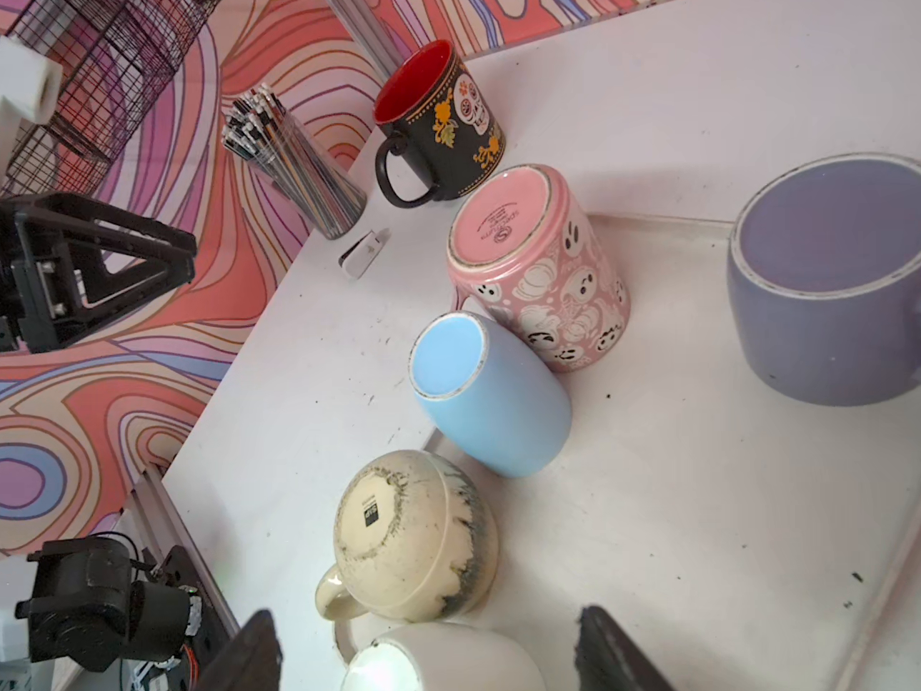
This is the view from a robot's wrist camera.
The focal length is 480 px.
1. Would the part of the tray at pixel (725,509) survive a crop that discards the left half of the image?
(a) yes
(b) no
a
2. If the purple mug at pixel (849,286) were nudged slightly to the right in the image, would the gap between it and the pink mug at pixel (525,256) in the photo shrink?
(a) yes
(b) no
b
3. A bar sliding in from the right side of the image would reach which one last, the purple mug at pixel (849,286) or the black mug at pixel (434,119)?
(a) the black mug
(b) the purple mug
a
4. A rangefinder aimed at the blue mug at pixel (491,396) accidentally measured the black mug at pixel (434,119) instead. Is the resulting reading for the blue mug at pixel (491,396) too low or too high?
(a) too high
(b) too low
a
5. Which of the purple mug at pixel (849,286) or the blue mug at pixel (491,396) survives longer if the picture is cropped downward from its top?
(a) the purple mug
(b) the blue mug
b
